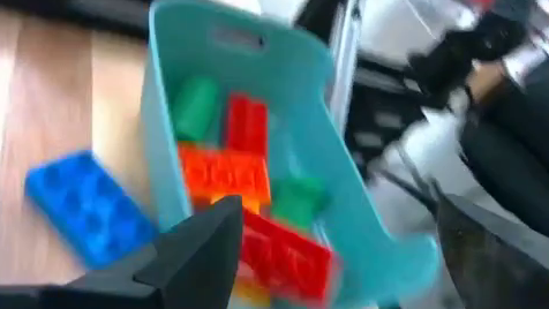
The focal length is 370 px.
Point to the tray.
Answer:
(170, 111)

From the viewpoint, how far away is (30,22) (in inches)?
10.84

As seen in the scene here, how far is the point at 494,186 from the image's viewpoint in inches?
48.23

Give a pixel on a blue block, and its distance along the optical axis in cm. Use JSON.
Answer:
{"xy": [85, 205], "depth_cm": 20.1}

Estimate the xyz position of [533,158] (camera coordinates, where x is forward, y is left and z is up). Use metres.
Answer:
(1.377, -1.021, -0.016)

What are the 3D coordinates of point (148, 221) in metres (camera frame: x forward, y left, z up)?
(0.208, 0.067, -0.036)

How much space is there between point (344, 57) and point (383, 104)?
0.144 m

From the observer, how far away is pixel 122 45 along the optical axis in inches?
12.05

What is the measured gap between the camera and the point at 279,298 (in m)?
0.220

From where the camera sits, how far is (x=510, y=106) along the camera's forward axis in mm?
1336

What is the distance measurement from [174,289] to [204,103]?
22.5cm

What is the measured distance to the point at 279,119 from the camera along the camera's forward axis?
32.2 centimetres

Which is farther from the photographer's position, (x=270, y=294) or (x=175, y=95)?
(x=175, y=95)

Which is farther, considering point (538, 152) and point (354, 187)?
point (538, 152)

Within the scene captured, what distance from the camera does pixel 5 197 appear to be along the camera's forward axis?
202mm

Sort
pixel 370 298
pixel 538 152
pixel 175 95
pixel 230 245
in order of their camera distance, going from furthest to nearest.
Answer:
1. pixel 538 152
2. pixel 175 95
3. pixel 370 298
4. pixel 230 245

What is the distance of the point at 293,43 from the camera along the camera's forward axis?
294mm

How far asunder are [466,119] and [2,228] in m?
1.519

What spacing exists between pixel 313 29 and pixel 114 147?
0.645 feet
